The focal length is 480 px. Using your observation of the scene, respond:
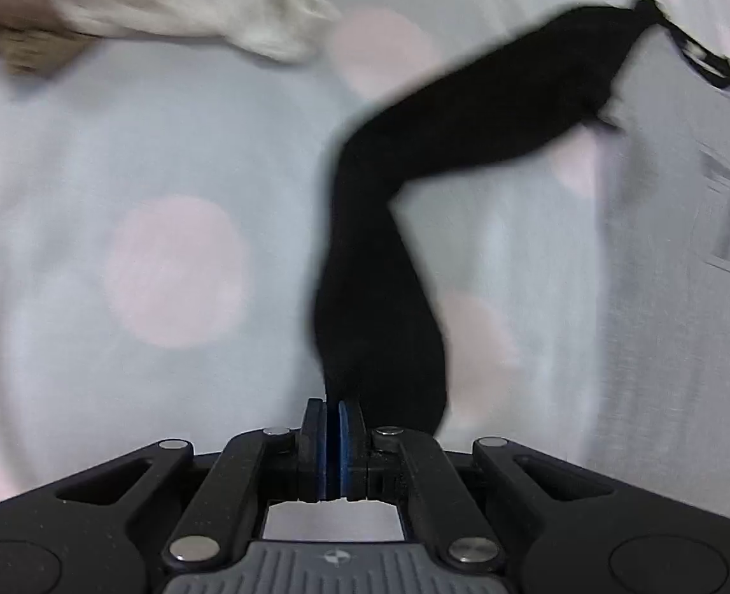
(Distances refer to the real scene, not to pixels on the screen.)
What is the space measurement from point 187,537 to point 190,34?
0.832 ft

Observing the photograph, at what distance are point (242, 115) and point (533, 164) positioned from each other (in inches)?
7.11

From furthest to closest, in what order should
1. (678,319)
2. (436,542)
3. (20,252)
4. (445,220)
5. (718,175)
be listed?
1. (718,175)
2. (678,319)
3. (445,220)
4. (20,252)
5. (436,542)

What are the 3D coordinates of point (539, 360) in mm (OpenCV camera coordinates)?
(104, 38, 267)

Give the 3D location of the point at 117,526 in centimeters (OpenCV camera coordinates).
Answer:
(-3.7, 3.5, 5.8)

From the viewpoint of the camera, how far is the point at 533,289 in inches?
10.65

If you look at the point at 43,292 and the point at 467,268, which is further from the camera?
the point at 467,268

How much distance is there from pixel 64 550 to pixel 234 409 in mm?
169

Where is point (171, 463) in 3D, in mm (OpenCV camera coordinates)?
(-37, 32, 81)

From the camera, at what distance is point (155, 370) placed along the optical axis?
209 millimetres

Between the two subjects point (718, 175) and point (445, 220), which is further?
point (718, 175)

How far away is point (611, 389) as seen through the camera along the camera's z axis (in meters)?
0.280

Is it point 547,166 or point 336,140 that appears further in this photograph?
point 547,166

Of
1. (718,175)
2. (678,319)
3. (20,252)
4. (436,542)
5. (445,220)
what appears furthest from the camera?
(718,175)

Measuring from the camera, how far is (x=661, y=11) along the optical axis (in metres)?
0.360

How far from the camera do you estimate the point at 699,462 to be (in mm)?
304

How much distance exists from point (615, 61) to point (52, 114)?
0.407 meters

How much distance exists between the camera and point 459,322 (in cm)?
25.5

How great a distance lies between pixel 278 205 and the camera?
9.25 inches

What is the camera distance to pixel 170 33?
0.218 metres

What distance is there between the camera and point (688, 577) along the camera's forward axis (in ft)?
0.149

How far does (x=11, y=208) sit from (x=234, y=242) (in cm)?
12.7

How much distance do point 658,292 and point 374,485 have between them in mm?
300
